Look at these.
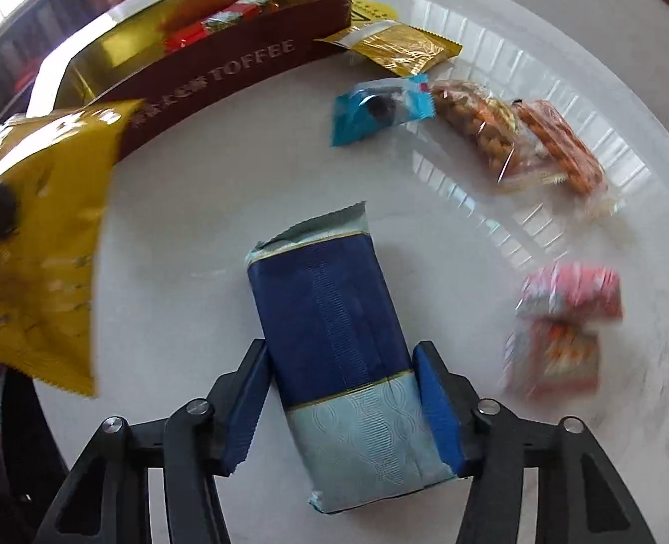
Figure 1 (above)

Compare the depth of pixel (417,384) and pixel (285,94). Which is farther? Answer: pixel (285,94)
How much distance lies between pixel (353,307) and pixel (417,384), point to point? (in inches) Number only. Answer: 1.5
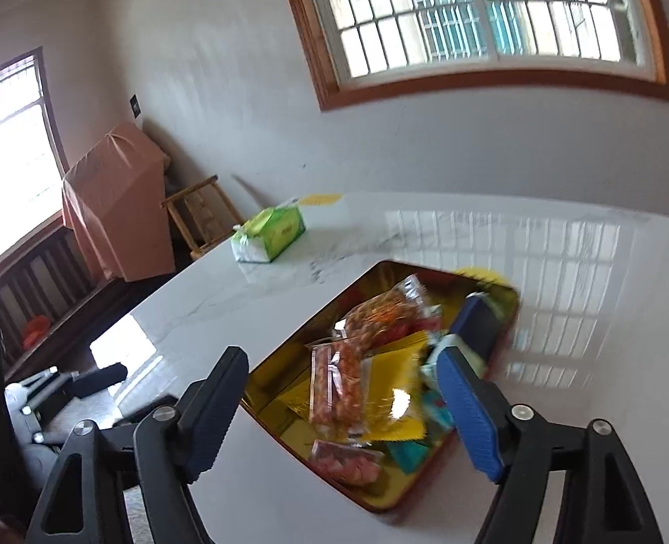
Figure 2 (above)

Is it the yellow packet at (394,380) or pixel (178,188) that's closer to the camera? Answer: yellow packet at (394,380)
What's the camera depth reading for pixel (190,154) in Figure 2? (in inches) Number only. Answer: 74.1
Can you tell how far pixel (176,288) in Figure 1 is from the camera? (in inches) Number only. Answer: 5.4
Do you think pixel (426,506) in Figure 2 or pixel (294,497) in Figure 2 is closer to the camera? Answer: pixel (426,506) in Figure 2
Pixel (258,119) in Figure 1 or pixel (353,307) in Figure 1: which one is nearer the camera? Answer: pixel (353,307) in Figure 1
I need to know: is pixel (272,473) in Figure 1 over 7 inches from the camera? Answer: no
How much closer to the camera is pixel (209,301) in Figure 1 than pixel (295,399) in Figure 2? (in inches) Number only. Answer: 4.9
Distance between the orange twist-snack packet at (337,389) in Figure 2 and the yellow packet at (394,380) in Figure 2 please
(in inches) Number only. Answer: 1.7
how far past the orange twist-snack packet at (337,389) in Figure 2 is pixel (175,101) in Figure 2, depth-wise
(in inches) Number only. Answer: 56.7
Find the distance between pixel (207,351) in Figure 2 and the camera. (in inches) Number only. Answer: 15.1
